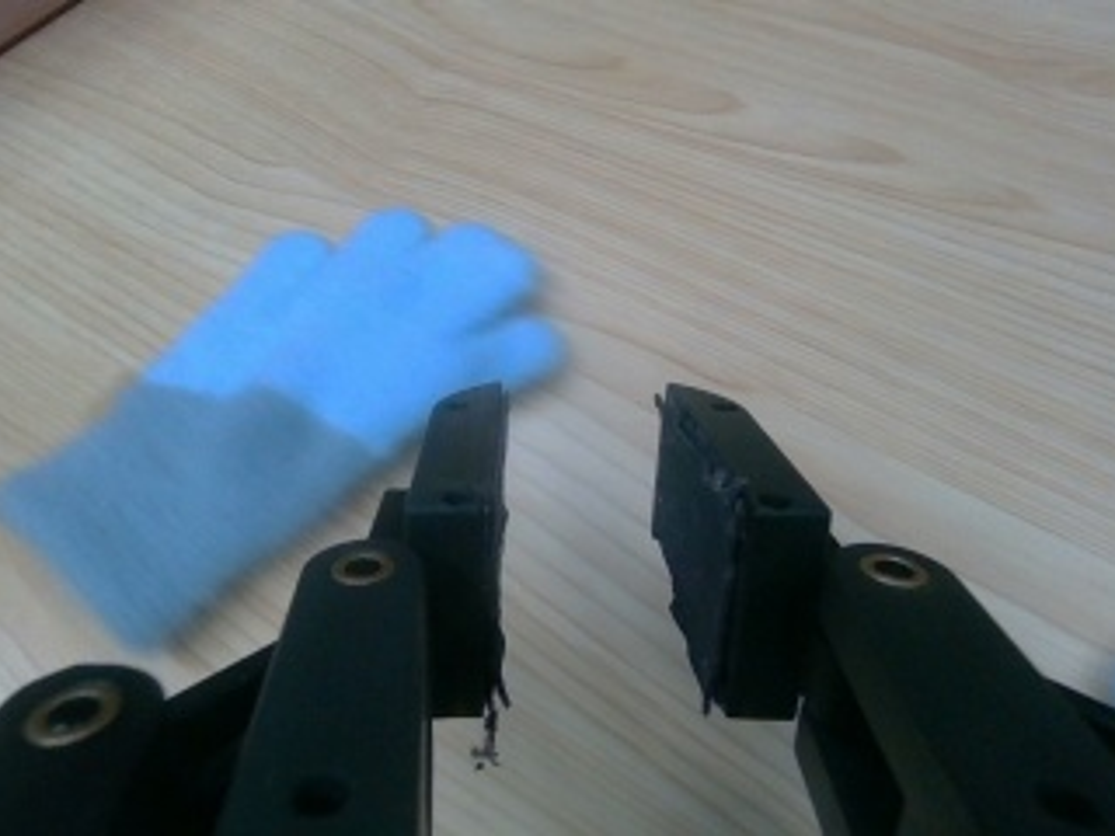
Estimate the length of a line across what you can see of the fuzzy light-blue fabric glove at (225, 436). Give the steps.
True size ~ 12.7 cm
Endpoints: (48, 560), (506, 242)
Size in pixels = sqrt((506 - 48)**2 + (560 - 242)**2) = 558 px
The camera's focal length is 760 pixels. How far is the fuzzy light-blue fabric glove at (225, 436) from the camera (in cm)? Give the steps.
Depth = focal length * true size / size in pixels = 760 * 12.7 / 558 = 17.3 cm
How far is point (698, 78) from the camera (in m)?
0.243
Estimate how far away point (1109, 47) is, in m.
0.234
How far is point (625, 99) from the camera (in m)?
0.240
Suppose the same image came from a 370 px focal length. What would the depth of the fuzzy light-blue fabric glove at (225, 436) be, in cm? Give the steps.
Depth = focal length * true size / size in pixels = 370 * 12.7 / 558 = 8.4 cm
